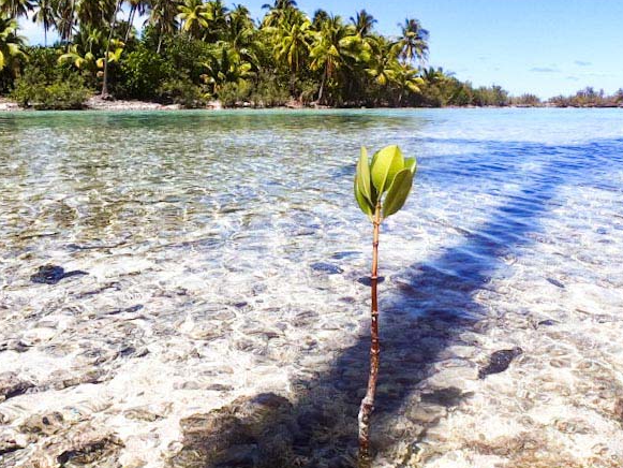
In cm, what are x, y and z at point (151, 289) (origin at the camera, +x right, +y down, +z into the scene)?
(-126, 41, 457)

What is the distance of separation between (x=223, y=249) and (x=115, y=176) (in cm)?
614

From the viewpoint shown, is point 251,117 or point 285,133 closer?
point 285,133

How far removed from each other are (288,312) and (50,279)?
84.0 inches

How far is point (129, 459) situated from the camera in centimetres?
244

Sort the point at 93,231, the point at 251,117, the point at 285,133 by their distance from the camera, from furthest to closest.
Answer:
1. the point at 251,117
2. the point at 285,133
3. the point at 93,231

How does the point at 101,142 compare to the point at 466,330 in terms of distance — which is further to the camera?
the point at 101,142

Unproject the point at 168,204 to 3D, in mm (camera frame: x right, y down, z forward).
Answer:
(-2034, -471, 8090)

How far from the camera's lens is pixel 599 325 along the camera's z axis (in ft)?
12.1

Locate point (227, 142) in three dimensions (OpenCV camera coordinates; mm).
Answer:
(-2970, -3404, 19853)

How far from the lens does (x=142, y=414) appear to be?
9.14 feet

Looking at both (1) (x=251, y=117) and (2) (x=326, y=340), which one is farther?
(1) (x=251, y=117)

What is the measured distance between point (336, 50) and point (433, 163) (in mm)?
52197

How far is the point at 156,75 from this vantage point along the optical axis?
60826mm

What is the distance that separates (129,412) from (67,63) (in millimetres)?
62619

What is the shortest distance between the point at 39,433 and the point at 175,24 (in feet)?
252

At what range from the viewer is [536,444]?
2449mm

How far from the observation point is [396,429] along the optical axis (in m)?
2.59

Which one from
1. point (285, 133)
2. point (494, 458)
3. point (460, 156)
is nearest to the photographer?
point (494, 458)

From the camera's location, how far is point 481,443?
2479 mm

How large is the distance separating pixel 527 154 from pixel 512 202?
31.4 ft

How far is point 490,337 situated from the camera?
11.7 ft

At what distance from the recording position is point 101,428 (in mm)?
2675
